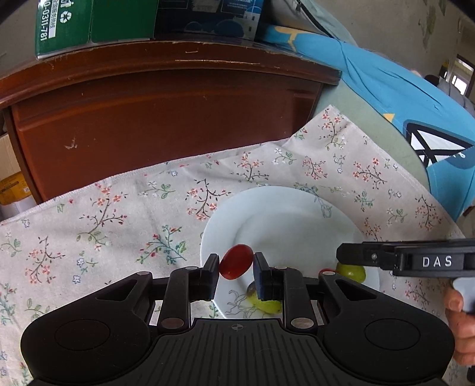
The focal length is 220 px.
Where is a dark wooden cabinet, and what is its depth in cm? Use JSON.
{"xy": [166, 118], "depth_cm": 23.1}
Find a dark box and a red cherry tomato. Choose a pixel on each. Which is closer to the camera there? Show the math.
Dark box: pixel (207, 17), depth ≈ 32.8 cm
Red cherry tomato: pixel (235, 261), depth ≈ 14.0 cm
Compare the depths: 14.0 < 32.8
Closer: red cherry tomato
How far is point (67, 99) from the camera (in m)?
0.144
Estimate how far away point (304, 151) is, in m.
0.379
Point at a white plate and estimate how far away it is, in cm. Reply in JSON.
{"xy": [282, 214], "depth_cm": 26.8}
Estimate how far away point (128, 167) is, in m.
0.248
